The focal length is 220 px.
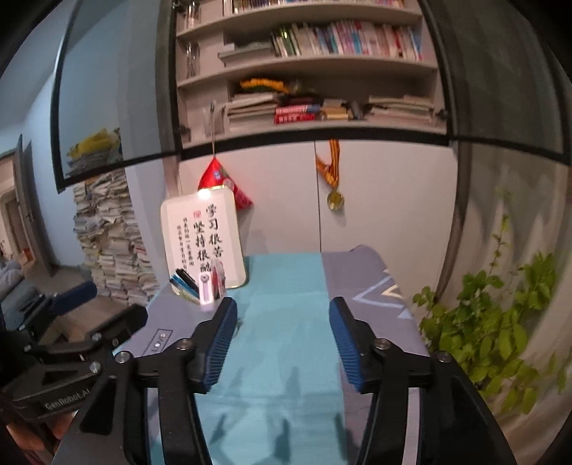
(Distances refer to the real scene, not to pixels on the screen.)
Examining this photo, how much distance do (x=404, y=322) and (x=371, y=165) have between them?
519mm

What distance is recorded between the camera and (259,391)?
265mm

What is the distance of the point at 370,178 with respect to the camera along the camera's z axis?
2.227ft

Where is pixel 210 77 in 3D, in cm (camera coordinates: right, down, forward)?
(-28.2, -63.4, 62.5)

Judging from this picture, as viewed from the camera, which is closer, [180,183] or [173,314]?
[173,314]

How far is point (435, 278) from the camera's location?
79.9cm

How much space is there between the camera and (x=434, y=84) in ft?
1.725

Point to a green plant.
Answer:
(501,322)

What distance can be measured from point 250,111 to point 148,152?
1.295ft

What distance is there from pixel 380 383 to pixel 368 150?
0.725 meters

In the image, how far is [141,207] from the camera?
2.569 feet

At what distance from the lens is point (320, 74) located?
0.713m

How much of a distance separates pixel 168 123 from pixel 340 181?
67.9 cm

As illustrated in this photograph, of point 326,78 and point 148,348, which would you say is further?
point 326,78

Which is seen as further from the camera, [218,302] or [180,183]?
[180,183]

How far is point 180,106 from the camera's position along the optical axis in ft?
2.239

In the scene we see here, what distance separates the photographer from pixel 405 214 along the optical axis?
70.8 cm

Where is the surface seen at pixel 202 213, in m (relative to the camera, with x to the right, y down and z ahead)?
(-0.196, -0.075, 0.500)
